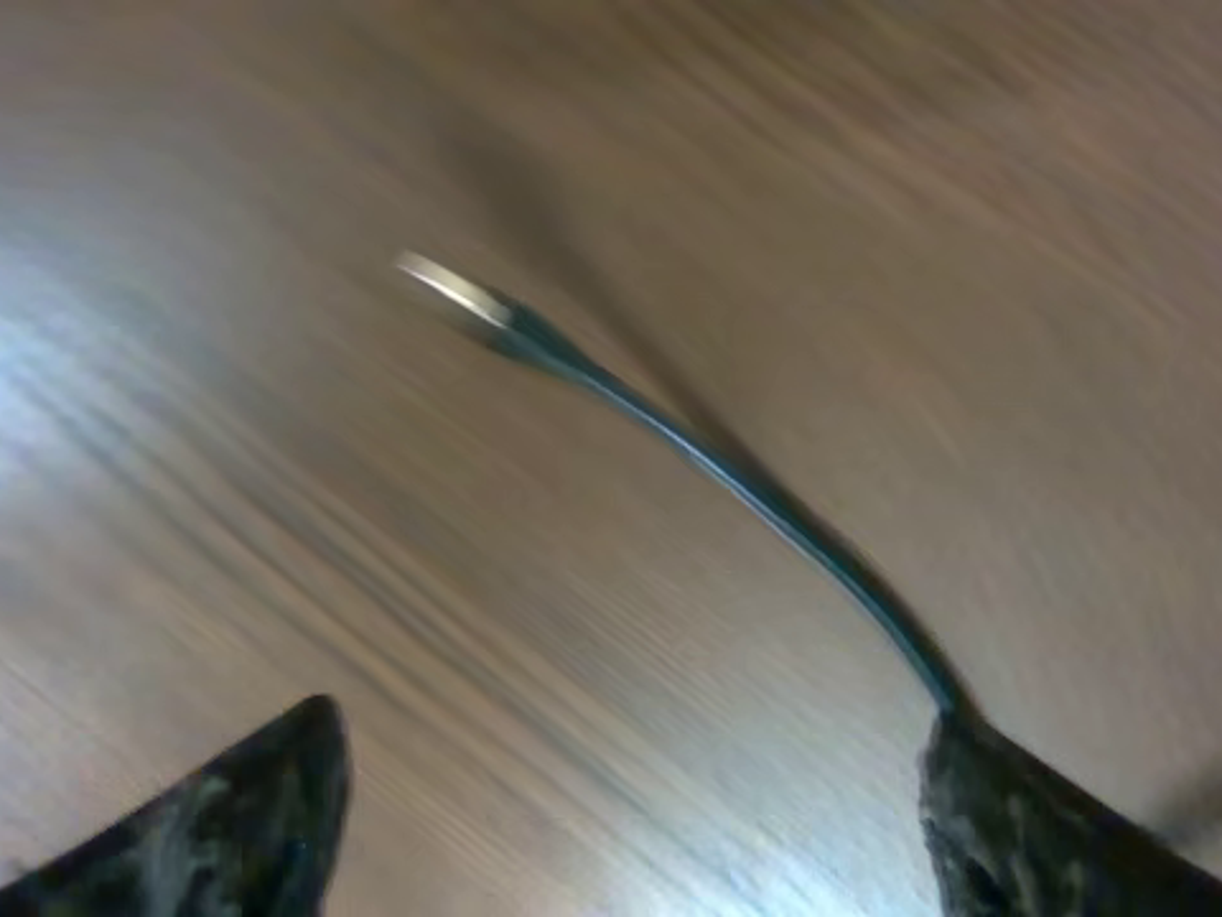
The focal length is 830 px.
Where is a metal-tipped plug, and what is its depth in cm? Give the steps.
Pixel: (482, 304)
Edges: (398, 257), (508, 323)
Span in pixels = sqrt((508 - 398)^2 + (323 - 257)^2) = 128 px
Real span: about 3.2 cm
Depth = focal length * real span / span in pixels = 830 * 3.2 / 128 = 20.8 cm
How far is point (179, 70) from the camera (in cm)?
20.5
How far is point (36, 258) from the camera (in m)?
0.218
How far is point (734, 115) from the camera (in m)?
0.186
